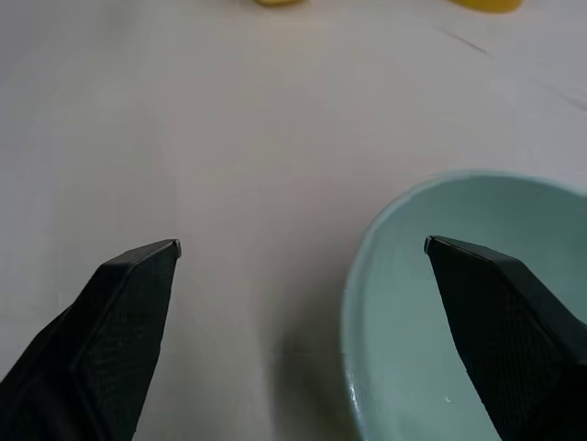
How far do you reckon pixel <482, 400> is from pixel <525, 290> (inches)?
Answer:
~1.0 inches
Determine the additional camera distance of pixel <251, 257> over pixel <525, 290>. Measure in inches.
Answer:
~4.2 inches
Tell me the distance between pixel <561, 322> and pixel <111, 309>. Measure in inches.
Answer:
~3.0 inches
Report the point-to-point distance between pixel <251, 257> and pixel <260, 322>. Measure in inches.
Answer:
~1.3 inches
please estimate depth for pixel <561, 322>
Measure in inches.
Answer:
~2.4 inches
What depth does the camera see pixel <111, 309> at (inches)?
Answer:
~2.5 inches
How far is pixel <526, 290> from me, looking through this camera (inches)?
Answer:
~2.6 inches
